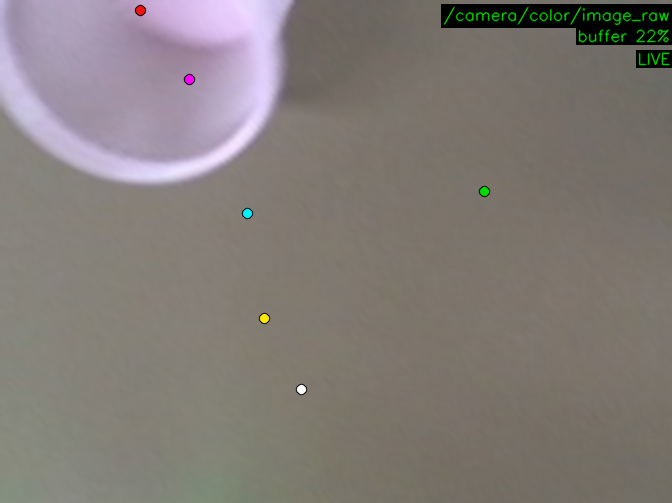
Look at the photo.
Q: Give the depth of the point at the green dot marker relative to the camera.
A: It's about 43.0 centimeters away.
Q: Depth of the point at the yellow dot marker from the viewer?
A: Close to 48.9 centimeters.
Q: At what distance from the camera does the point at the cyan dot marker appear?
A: Estimated at 45.0 centimeters.
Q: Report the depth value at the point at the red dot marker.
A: 38.5 centimeters.
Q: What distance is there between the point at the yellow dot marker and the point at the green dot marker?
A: It comes to 13.5 centimeters.
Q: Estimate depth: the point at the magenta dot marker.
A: That's 37.5 centimeters.
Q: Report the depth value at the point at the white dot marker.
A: Close to 51.7 centimeters.
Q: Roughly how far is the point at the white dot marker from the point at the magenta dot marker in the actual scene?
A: The distance is about 20.4 centimeters.
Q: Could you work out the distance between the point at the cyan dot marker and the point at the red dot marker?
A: Around 10.9 centimeters.
